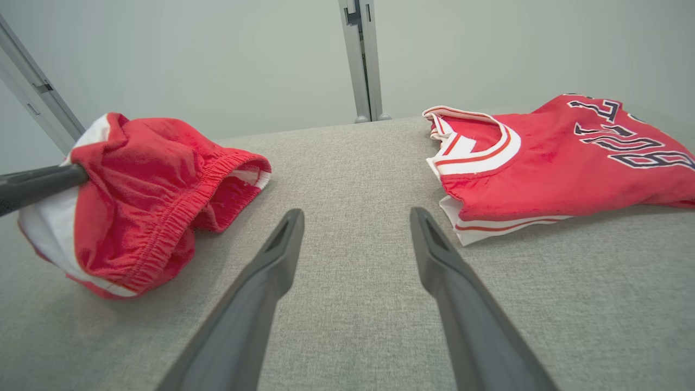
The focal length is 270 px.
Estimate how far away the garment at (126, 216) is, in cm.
19.5
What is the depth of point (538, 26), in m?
0.601
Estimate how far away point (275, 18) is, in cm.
65.5
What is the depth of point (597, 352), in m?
0.137
